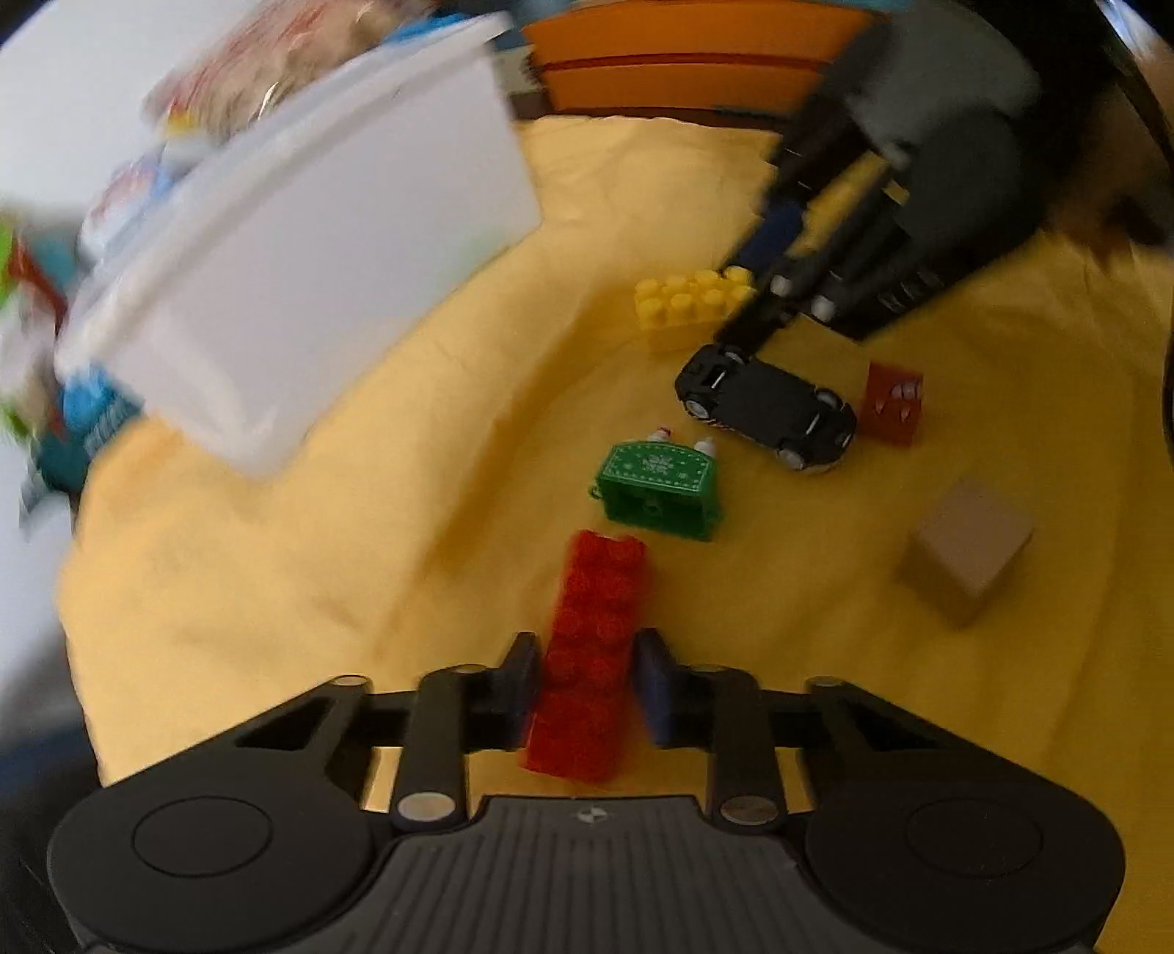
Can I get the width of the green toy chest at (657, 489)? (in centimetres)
I'd say 3.7 centimetres.
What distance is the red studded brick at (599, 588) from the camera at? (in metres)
0.150 metres.
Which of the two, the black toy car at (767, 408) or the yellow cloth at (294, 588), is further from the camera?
That would be the yellow cloth.
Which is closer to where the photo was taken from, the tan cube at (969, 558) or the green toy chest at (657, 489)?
Going with the tan cube.
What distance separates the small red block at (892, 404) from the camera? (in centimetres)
Roughly 14.9 centimetres from the viewpoint.
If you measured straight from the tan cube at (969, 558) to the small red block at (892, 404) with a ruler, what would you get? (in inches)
Just about 2.3 inches.
